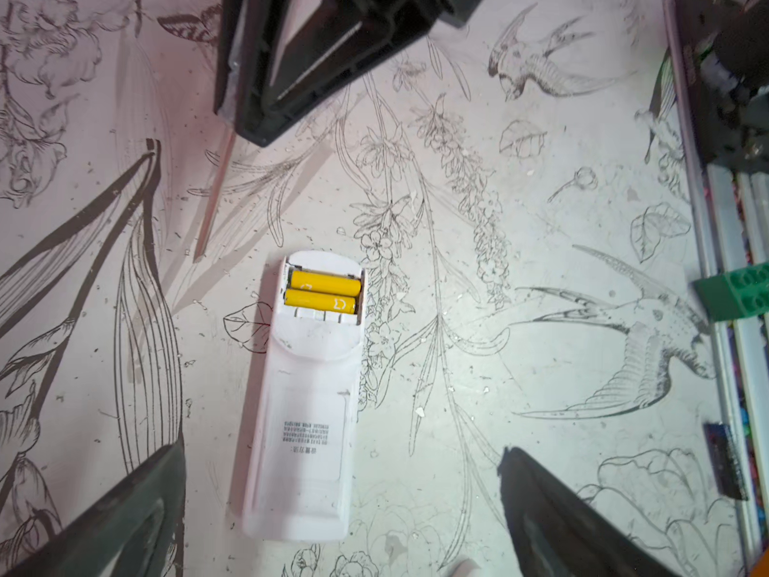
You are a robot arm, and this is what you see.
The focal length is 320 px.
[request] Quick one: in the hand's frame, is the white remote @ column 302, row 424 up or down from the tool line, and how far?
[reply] 5.6cm down
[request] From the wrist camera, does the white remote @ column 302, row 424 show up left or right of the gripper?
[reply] Left
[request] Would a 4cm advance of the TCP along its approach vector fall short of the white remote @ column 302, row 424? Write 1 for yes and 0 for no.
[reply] 1
